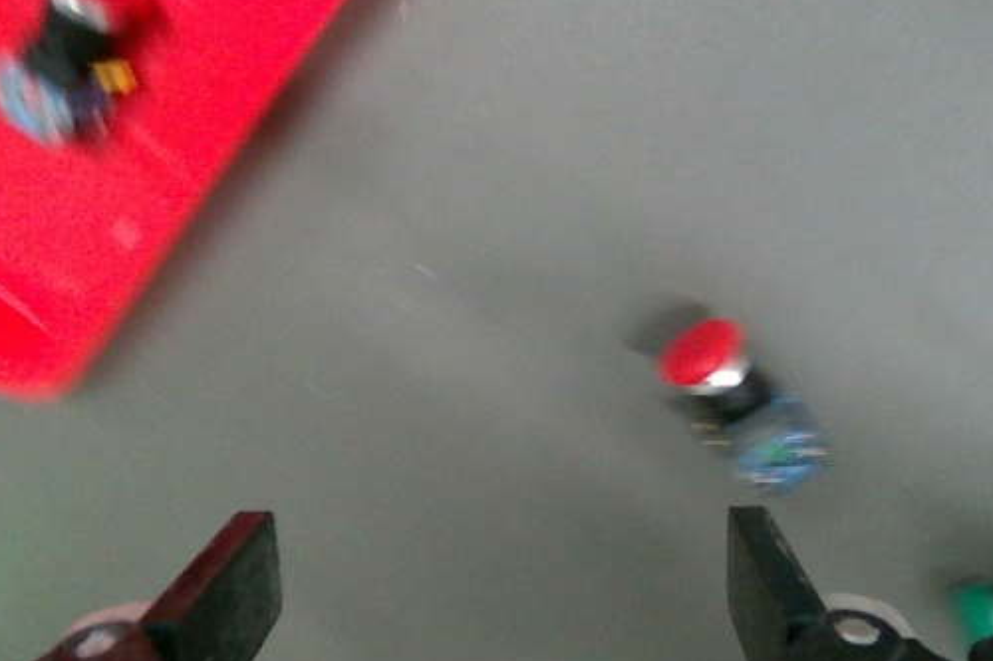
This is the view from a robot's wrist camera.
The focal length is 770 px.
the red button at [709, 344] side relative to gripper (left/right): Right
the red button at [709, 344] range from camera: 337 millimeters
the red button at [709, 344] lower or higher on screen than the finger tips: Higher
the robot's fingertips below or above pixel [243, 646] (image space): Above
